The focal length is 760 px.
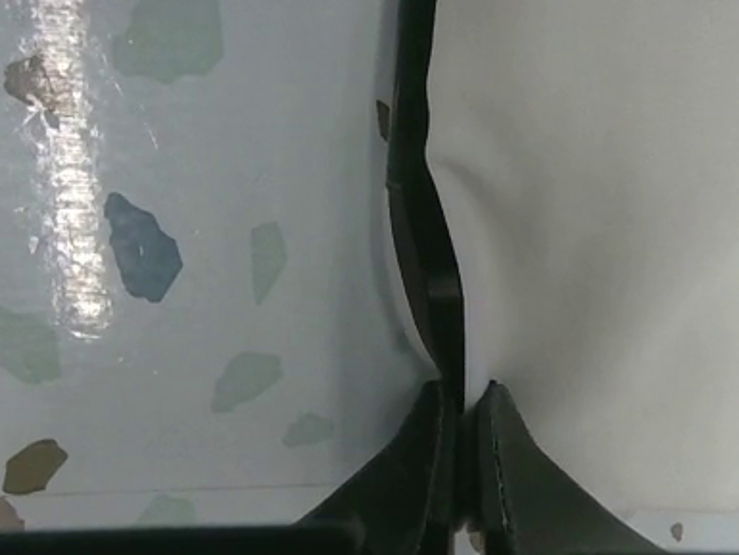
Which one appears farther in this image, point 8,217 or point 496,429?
point 8,217

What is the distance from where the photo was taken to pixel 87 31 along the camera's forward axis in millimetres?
128

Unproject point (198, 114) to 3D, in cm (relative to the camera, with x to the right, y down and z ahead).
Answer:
(-2.8, -2.7, 13.3)

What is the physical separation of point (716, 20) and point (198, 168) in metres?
0.10

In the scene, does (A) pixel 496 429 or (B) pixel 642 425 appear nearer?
(A) pixel 496 429

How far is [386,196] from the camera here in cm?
13.9

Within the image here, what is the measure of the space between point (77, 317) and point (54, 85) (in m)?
0.04

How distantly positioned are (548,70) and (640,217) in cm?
3.3

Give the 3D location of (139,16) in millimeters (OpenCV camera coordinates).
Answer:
(-36, -41, 128)

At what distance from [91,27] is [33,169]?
0.03 metres

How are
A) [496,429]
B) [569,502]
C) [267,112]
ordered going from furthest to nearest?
[267,112] > [496,429] > [569,502]

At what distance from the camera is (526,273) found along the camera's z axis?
0.14 m

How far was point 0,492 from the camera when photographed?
0.494 feet

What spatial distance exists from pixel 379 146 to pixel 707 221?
0.07m

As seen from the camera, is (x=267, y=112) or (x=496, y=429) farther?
(x=267, y=112)

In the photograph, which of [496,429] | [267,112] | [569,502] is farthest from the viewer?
[267,112]

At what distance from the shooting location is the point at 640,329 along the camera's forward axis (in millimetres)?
146

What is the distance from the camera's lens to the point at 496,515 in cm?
8.2

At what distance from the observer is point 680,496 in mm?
158

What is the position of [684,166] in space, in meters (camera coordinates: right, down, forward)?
(0.060, -0.021, 0.138)

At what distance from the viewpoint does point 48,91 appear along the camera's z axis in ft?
0.43

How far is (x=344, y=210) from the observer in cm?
13.9

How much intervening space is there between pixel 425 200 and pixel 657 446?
0.07 metres
